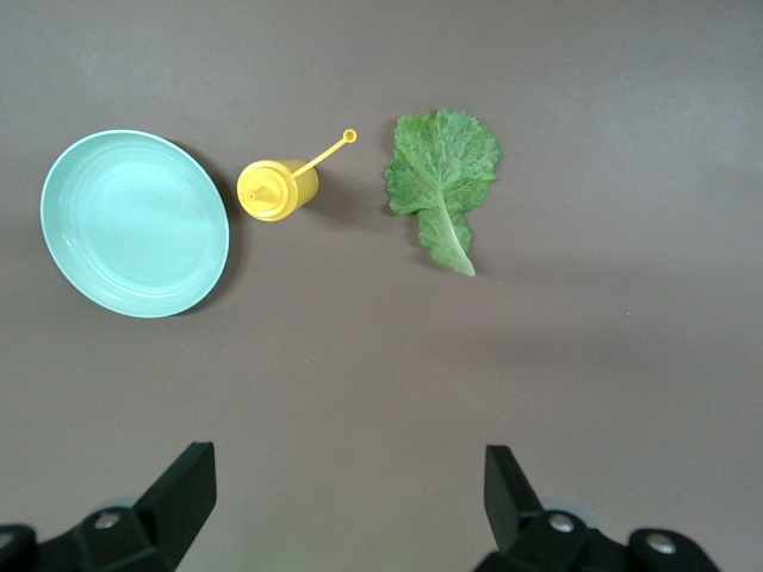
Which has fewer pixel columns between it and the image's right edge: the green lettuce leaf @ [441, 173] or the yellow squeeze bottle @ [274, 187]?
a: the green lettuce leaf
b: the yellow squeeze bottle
a
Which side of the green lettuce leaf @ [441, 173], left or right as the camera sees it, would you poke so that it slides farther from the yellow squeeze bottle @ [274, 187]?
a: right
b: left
b
